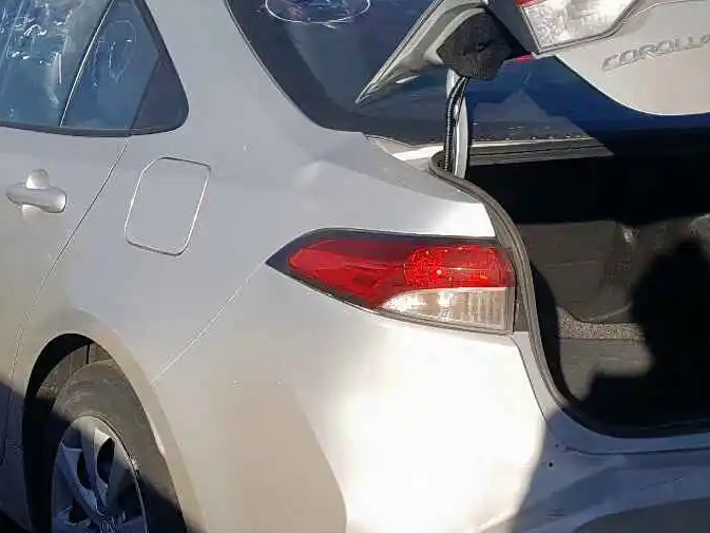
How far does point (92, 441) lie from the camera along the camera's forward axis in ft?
11.4

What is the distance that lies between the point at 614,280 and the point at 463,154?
1.22 meters

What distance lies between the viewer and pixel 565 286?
404cm

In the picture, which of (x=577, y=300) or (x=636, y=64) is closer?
(x=636, y=64)

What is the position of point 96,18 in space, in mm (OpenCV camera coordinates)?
(-612, -586, 3818)

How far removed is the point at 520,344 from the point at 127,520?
105cm

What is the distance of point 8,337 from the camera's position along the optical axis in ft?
12.4

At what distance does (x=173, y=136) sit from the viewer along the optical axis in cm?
337

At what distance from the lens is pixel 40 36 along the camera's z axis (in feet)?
13.3

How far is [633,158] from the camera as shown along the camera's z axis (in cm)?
342

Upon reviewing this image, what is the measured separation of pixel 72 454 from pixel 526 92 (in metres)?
1.28

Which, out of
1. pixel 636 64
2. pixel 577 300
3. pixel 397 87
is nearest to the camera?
pixel 636 64

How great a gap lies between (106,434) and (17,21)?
50.5 inches

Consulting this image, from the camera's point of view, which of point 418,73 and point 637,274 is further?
point 637,274

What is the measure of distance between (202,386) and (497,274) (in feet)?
2.11

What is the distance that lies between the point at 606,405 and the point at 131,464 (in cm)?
110

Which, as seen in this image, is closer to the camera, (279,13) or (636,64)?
(636,64)

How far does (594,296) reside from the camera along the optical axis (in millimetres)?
4075

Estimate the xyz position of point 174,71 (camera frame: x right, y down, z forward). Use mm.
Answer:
(-387, -418, 3456)

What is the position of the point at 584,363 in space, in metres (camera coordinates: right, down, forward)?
(0.55, 0.23, 3.85)

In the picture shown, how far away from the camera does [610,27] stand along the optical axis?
2724mm

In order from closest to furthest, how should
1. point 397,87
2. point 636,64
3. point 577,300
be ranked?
1. point 636,64
2. point 397,87
3. point 577,300

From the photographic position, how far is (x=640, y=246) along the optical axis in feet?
13.4
